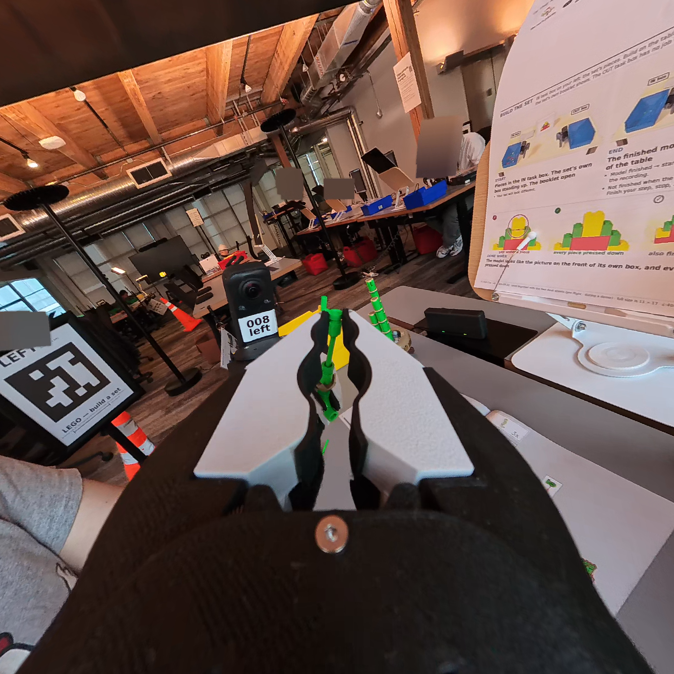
Who's closer to the camera, the stem near (x=330, y=364) or the partly built green bamboo stalk near (x=379, y=314)?
=> stem
Does the surface at (x=407, y=283) lie farther from the camera than the poster board near (x=583, y=164)? Return a boolean.
=> true
How far is the stem near (x=330, y=364) to the surface at (x=407, y=283), in metres? Number only.
=> 2.903
